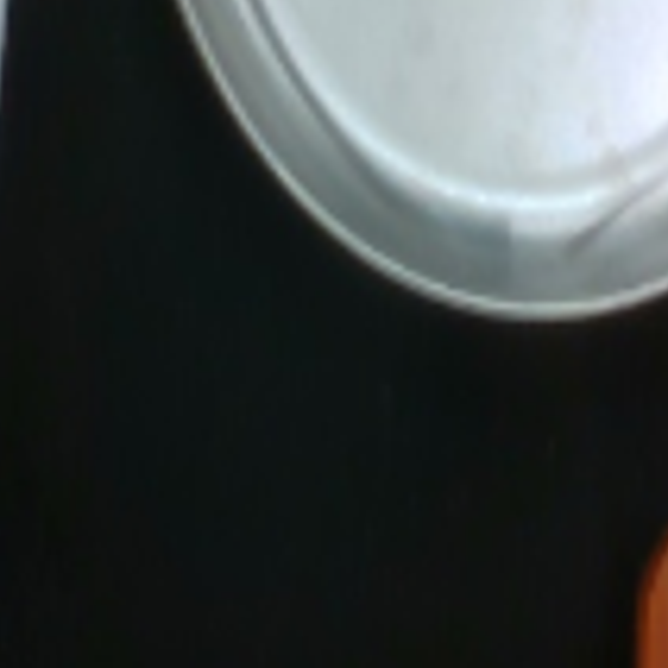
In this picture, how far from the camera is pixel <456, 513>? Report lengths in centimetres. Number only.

31.5

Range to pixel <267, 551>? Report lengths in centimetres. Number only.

31.4

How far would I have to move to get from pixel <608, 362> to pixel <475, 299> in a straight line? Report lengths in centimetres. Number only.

3.1

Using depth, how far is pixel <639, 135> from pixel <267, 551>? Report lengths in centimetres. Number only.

9.4

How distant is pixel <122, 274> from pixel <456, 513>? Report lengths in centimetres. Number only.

7.5

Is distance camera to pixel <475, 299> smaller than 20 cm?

No.

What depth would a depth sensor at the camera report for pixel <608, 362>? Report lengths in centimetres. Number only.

31.6

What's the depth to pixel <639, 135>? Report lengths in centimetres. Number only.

31.6

